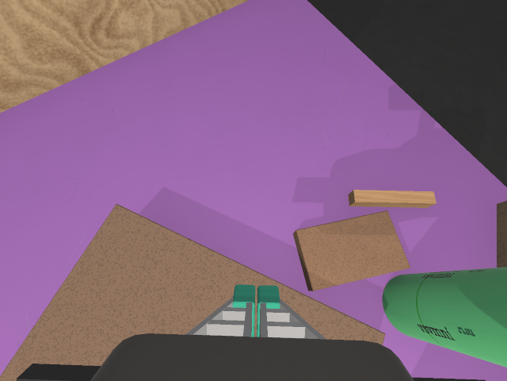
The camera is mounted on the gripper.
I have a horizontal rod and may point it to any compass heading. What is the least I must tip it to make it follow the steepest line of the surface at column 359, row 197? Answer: roughly 1°
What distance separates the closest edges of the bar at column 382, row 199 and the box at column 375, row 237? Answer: roughly 0.9 cm
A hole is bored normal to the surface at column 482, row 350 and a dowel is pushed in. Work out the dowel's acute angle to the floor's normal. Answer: roughly 90°
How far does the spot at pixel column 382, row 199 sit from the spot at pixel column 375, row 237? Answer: roughly 4.2 cm
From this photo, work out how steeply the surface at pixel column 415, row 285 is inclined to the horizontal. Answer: roughly 90°
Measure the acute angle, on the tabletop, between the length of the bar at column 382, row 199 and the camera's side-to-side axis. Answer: roughly 1°
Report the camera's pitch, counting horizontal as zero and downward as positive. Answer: roughly 70°
